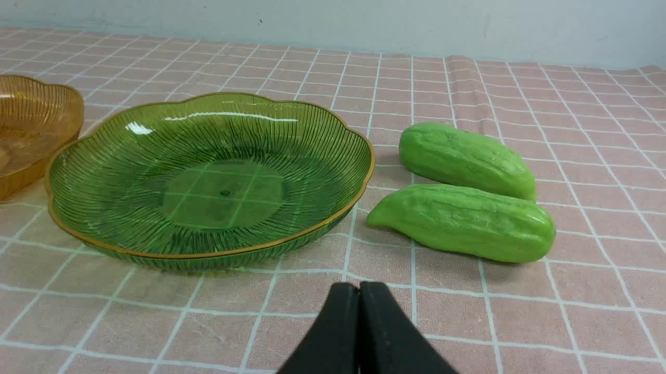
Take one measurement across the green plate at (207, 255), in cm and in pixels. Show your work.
True size: about 24.3 cm
Edges: (48, 205), (374, 158)
Size in the image = sqrt((374 - 48)^2 + (205 - 158)^2) = 329 px
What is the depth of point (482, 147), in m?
0.393
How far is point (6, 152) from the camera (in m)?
0.450
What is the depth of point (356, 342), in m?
0.097
